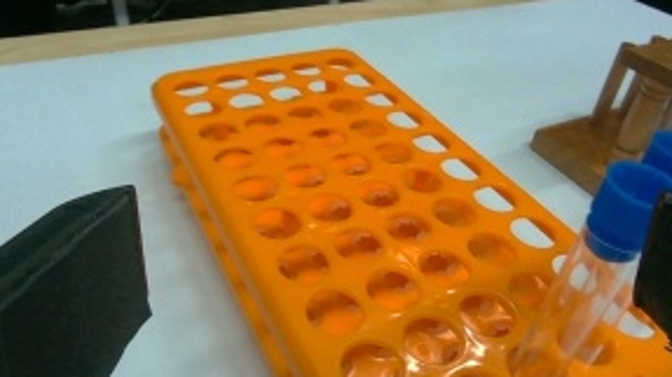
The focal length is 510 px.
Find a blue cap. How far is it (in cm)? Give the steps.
Pixel: (619, 218)
Endpoints: (595, 254), (651, 167)
Size in the image = √((651 − 595)² + (254 − 167)²) = 103 px
True size ≈ 2.2 cm
Distance from the camera = focal length × true size ÷ size in the image = 510 × 2.2 ÷ 103 = 10.9 cm
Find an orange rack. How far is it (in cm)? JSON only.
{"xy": [392, 251], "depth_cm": 18.5}
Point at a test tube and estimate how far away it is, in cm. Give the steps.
Pixel: (595, 277)
Endpoints: (563, 264), (621, 294)
Size in the image = √((621 − 563)² + (294 − 264)²) = 65 px
True size ≈ 1.6 cm
Distance from the camera = focal length × true size ÷ size in the image = 510 × 1.6 ÷ 65 = 12.6 cm
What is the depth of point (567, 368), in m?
0.150
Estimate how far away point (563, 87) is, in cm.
41.6
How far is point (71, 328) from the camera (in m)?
0.068
